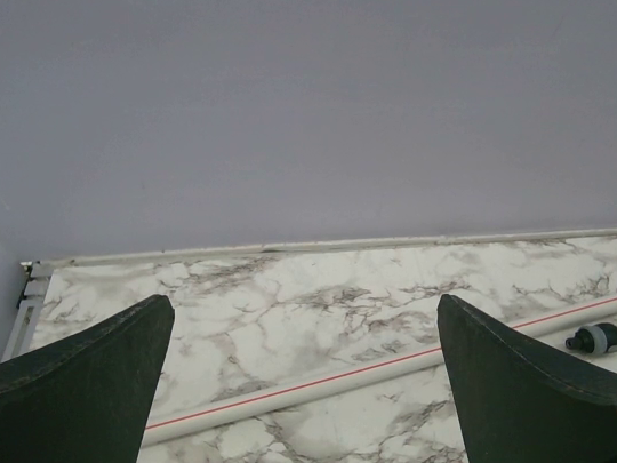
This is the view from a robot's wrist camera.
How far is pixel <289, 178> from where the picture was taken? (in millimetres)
571 mm.
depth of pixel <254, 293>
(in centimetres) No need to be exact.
61 cm.
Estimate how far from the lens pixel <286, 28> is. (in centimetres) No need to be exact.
42 cm.
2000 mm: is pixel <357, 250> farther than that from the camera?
No.
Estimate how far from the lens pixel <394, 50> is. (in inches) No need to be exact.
18 in.
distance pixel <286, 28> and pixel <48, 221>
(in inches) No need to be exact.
16 in.
